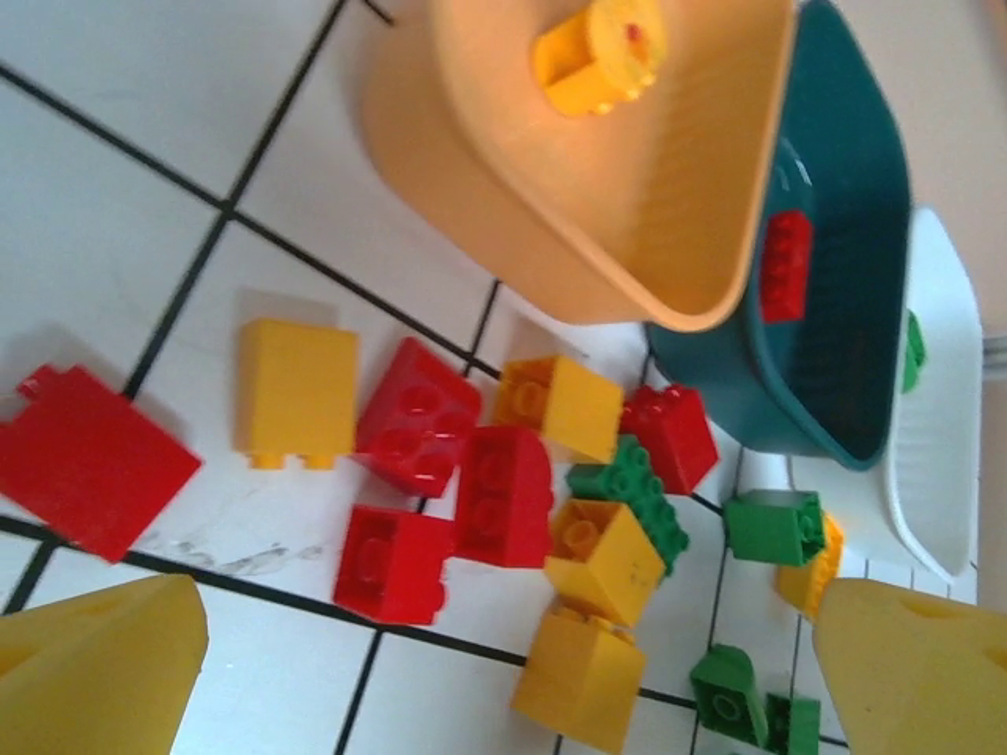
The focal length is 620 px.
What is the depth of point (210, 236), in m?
0.182
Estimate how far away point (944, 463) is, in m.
0.462
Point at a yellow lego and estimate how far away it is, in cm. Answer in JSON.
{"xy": [295, 368], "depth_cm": 18.0}
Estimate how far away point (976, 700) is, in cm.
6.5
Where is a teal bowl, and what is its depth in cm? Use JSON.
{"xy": [844, 156], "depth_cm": 41.6}
